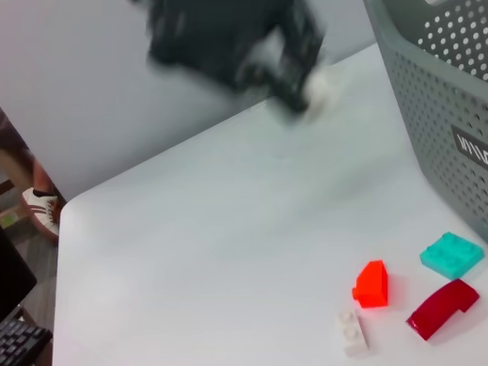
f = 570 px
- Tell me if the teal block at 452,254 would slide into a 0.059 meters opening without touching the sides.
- yep
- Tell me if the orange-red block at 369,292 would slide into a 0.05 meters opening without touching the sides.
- yep
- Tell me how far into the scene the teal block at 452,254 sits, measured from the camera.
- ~0.405 meters
